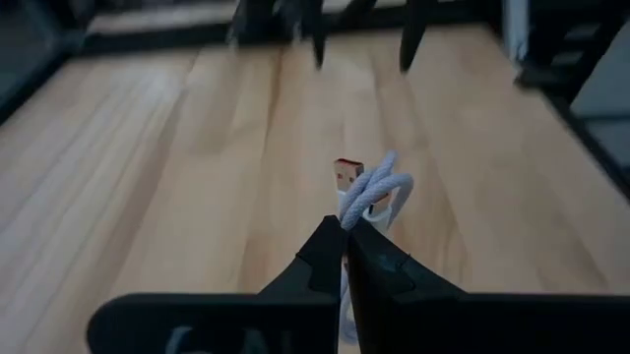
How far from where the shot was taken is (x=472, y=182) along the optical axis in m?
0.311

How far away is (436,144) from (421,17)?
19.3cm

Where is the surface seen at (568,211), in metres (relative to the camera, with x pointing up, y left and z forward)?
(-0.029, -0.224, 0.281)

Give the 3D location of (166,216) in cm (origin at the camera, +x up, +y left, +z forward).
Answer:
(-3.7, 14.8, 31.3)

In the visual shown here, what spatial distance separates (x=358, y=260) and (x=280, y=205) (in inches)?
9.29

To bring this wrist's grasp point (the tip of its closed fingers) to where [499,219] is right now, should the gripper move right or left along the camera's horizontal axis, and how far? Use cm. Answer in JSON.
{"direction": "right", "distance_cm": 15.2}

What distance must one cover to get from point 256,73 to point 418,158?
0.934 ft

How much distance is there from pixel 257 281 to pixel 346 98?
262mm

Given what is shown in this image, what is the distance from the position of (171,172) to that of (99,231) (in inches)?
3.55

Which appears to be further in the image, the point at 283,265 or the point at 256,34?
the point at 256,34

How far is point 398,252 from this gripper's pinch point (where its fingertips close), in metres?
0.032

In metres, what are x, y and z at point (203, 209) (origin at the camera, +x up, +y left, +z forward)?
(-0.030, 0.113, 0.315)

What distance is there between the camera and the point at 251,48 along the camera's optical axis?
1.764 feet

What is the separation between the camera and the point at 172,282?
26.6cm

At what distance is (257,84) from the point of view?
46.3 centimetres

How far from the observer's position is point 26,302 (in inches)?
10.41

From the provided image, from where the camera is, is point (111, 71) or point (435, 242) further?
point (111, 71)

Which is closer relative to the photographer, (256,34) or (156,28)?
(256,34)

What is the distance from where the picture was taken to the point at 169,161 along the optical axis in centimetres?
36.8

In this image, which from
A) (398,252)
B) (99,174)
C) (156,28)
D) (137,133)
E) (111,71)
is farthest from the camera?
(156,28)

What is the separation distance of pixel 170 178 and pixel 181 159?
29 mm

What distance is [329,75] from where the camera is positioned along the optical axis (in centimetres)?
46.1

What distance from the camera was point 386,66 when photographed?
1.519ft

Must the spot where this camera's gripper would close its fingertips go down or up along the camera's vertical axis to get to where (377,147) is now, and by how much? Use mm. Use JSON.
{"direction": "up", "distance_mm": 54}

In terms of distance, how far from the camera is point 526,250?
0.261 meters

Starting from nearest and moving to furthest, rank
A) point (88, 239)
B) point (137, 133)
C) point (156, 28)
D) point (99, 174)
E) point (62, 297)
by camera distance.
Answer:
point (62, 297) → point (88, 239) → point (99, 174) → point (137, 133) → point (156, 28)

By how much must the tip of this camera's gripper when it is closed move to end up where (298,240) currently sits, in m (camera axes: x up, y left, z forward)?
(-0.035, 0.026, 0.175)
